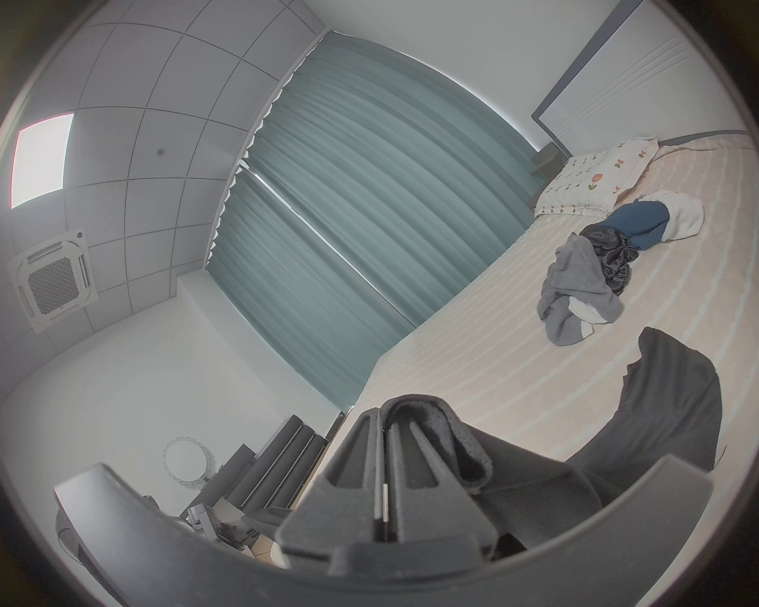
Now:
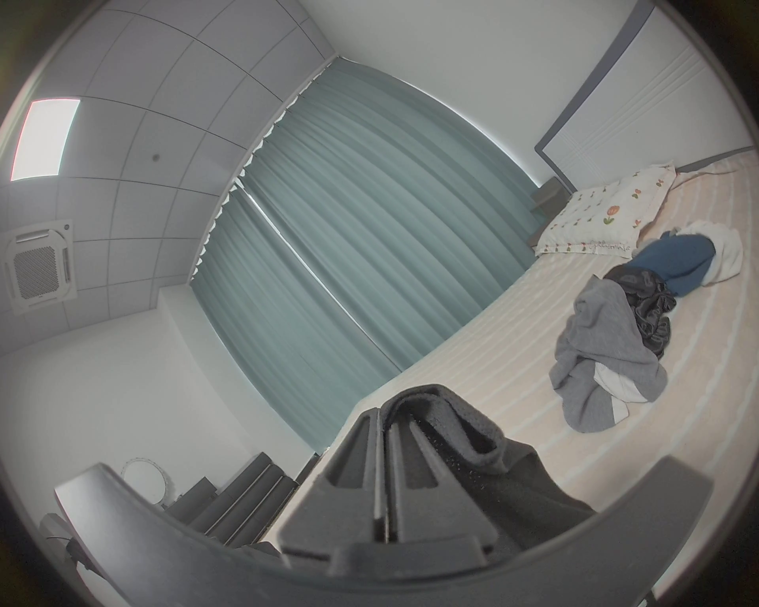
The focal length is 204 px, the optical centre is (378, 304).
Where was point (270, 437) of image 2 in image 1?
[300, 400]
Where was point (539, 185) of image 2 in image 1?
[537, 149]
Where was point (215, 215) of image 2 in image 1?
[224, 198]
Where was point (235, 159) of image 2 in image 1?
[238, 142]
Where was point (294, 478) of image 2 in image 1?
[324, 436]
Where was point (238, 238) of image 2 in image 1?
[250, 217]
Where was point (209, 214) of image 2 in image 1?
[218, 198]
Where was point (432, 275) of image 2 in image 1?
[440, 237]
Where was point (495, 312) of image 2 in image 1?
[498, 267]
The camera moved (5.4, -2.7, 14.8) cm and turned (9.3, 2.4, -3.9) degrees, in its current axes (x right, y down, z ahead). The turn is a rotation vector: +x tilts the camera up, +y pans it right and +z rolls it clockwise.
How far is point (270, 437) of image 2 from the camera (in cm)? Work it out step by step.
In image 1: (300, 400)
Lens distortion: too large to triangulate
Depth ≈ 185.9 cm
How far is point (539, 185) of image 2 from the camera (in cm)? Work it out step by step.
In image 1: (537, 149)
Lens distortion: too large to triangulate
Depth ≈ 106.5 cm
